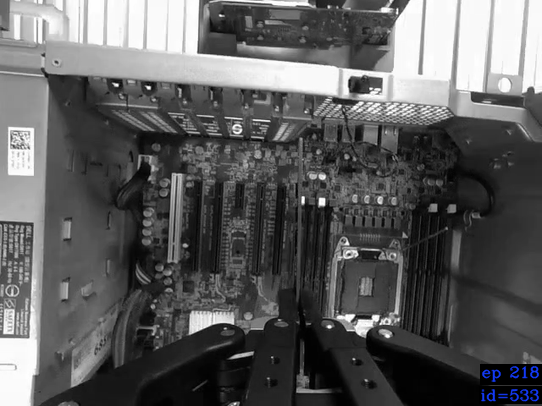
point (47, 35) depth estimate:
0.204 m
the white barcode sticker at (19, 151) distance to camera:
0.180 m
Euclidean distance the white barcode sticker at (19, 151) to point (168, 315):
0.215 m
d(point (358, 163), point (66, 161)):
0.259 m
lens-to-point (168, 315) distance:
0.340 m
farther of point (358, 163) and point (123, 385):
Point (358, 163)
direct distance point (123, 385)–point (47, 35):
0.220 m
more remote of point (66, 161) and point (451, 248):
Point (451, 248)
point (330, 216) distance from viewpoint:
0.343 m
